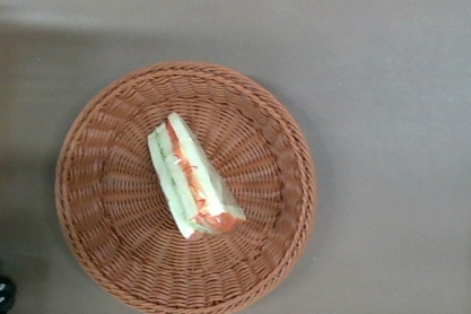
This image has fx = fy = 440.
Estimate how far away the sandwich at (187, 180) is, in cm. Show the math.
Actual size ~ 5.7 cm
Edge pixels: (165, 195), (212, 165)
Apparent size = sqrt((212 - 165)**2 + (195 - 165)**2) = 56 px
Depth = focal length * actual size / apparent size = 440 * 5.7 / 56 = 44.8 cm
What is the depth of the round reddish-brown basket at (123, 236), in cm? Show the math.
Actual size ~ 29.0 cm
Edge pixels: (55, 190), (315, 190)
Apparent size = 315 - 55 = 260 px
Depth = focal length * actual size / apparent size = 440 * 29.0 / 260 = 49.1 cm
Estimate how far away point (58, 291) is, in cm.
55.9
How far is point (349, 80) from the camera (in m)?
0.53
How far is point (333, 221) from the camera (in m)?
0.55
